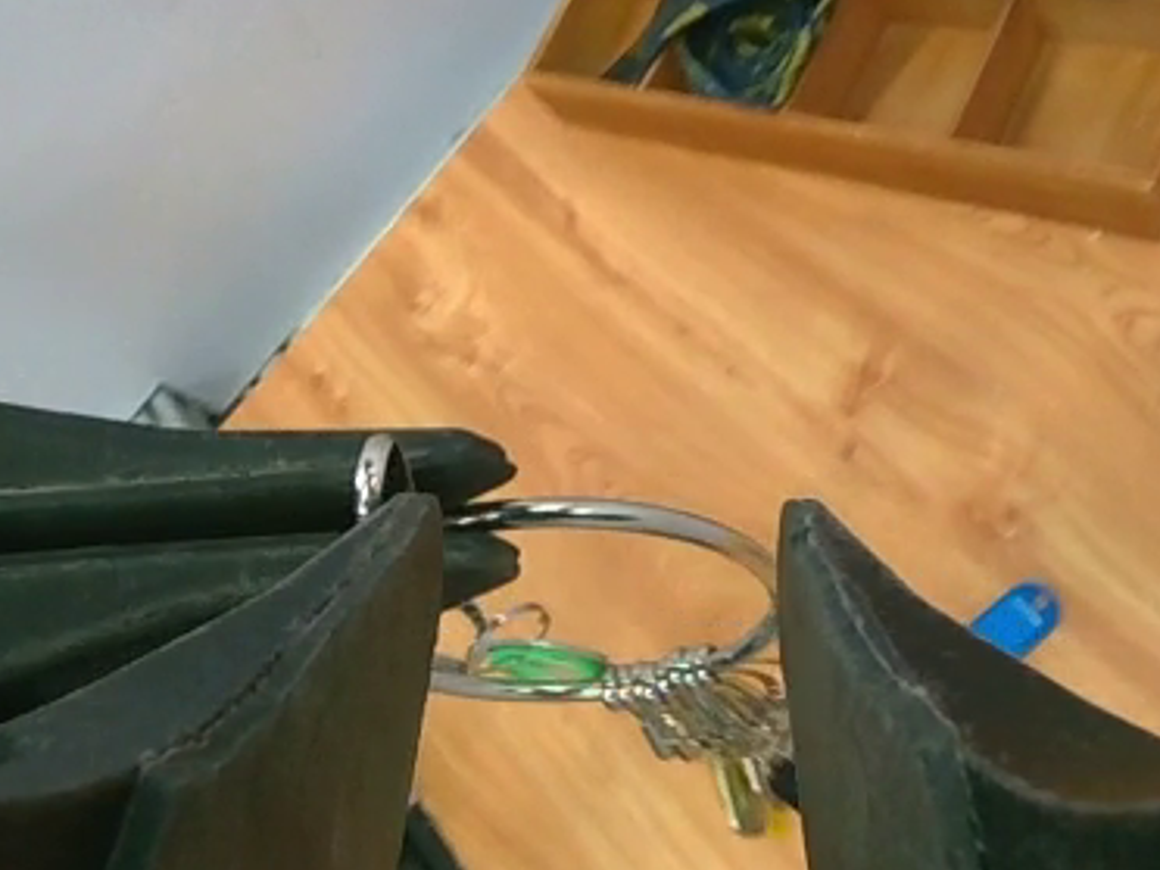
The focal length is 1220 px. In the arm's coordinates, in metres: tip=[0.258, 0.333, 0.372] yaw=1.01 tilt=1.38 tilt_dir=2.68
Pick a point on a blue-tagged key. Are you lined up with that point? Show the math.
Blue-tagged key: at (1024, 612)
Going straight down, the gripper lands at: (1103, 844)
Gap right in the picture ≈ -0.014 m
Gap up in the picture ≈ 0.084 m
Picture right, in the arm's axes = (cos(yaw), sin(yaw)) = (cos(1.01), sin(1.01)) = (0.532, 0.847)
Picture up, in the arm's axes = (-sin(yaw), cos(yaw)) = (-0.847, 0.532)
Move = gap right * picture right + gap up * picture up = -0.014 * (0.532, 0.847) + 0.084 * (-0.847, 0.532) = (-0.079, 0.033) m
Goal = tip + move = (0.258, 0.333) + (-0.079, 0.033) = (0.179, 0.366) m
Length of the move = sqrt((-0.079)^2 + 0.033^2) = 0.086 m
Lined up (within 0.02 m)? 0.086 >= 0.02, so no
